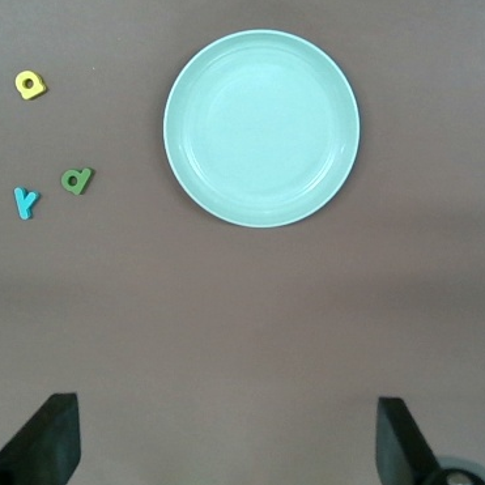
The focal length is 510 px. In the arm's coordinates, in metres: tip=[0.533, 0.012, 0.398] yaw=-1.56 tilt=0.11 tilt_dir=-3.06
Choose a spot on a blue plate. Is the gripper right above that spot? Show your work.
Blue plate: pixel (260, 117)
Where the gripper would land: (249, 197)
Gap right in the image ≈ 0.014 m
Gap up in the image ≈ 0.084 m
Image right, in the arm's axes = (cos(yaw), sin(yaw)) = (cos(-1.56), sin(-1.56)) = (0.011, -1.000)
Image up, in the arm's axes = (-sin(yaw), cos(yaw)) = (1.000, 0.011)
Move = gap right × image right + gap up × image up = 0.014 × (0.011, -1.000) + 0.084 × (1.000, 0.011) = (0.084, -0.013) m
Goal = tip + move = (0.533, 0.012) + (0.084, -0.013) = (0.617, -0.001) m
Length of the move = √(0.084² + (-0.013)²) = 0.085 m
Lined up (within 0.02 m)? 0.085 ≥ 0.02, so no
